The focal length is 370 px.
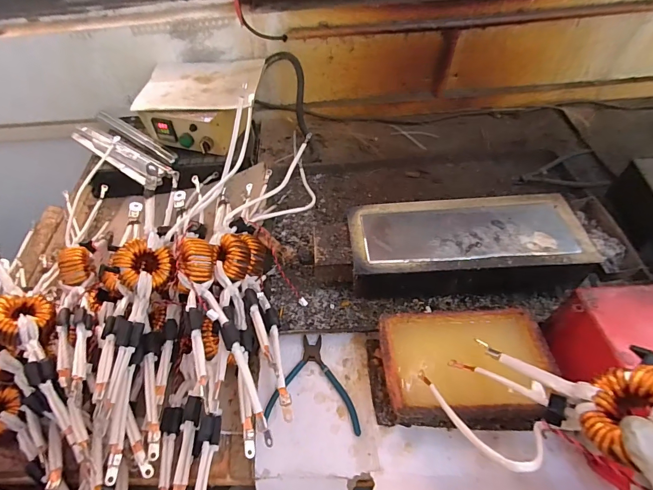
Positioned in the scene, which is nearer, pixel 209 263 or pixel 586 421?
pixel 586 421

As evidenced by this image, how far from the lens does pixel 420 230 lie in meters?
0.582

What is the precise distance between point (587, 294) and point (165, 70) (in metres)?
0.901

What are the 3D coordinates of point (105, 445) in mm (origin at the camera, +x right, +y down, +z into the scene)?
(-268, 243, 411)

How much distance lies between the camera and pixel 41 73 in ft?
3.061

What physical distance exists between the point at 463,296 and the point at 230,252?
37.1 centimetres

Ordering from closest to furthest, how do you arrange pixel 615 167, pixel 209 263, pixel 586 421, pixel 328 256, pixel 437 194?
pixel 586 421 → pixel 209 263 → pixel 328 256 → pixel 437 194 → pixel 615 167

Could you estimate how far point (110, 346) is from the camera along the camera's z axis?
1.473 feet

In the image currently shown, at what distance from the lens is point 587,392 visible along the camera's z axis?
1.083 ft

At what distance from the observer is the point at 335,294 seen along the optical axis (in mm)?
602

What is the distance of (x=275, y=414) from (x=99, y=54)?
2.945 ft

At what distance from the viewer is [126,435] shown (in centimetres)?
42.3

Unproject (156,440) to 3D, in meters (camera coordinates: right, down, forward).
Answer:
(-0.205, 0.236, 0.415)

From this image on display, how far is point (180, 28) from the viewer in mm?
810

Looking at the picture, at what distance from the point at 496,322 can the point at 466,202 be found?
209 millimetres

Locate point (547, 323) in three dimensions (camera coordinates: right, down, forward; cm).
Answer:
(29.5, 10.8, 52.3)

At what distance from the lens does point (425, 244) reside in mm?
564

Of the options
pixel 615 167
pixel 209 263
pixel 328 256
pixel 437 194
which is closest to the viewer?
pixel 209 263

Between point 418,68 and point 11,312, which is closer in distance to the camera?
point 11,312

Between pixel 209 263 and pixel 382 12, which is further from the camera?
pixel 382 12

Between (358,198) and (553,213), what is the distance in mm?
326

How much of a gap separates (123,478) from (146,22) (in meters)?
0.881

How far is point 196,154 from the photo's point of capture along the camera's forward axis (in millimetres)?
798
